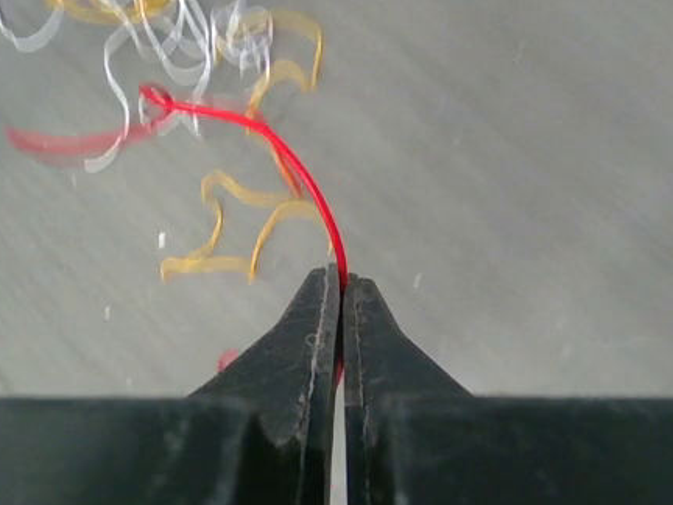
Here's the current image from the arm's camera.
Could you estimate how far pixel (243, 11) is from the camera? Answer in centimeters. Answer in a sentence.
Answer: From the lens, pixel (243, 11) is about 44.8 cm away.
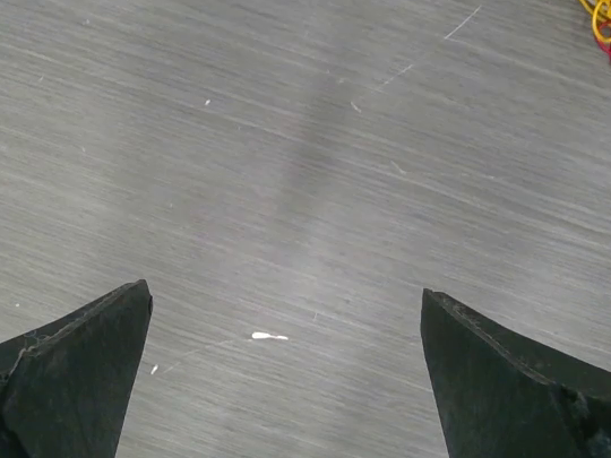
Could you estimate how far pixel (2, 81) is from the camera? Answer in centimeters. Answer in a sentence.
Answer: From the lens, pixel (2, 81) is about 32.4 cm away.
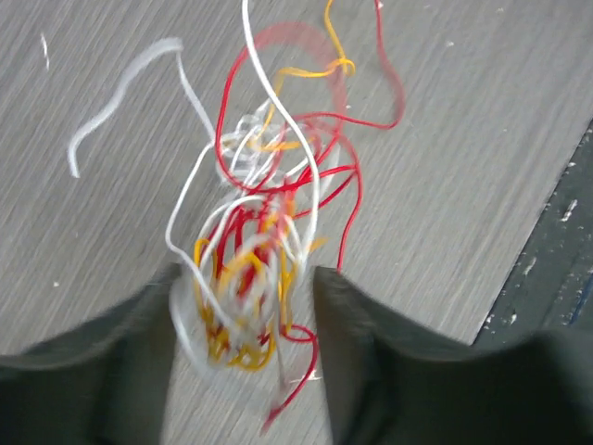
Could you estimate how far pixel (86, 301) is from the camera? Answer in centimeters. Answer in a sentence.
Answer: From the lens, pixel (86, 301) is about 26.2 cm away.
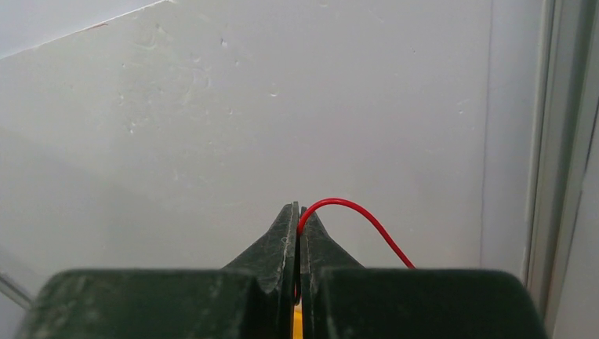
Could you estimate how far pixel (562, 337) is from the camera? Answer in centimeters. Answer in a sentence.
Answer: From the lens, pixel (562, 337) is about 36.9 cm away.
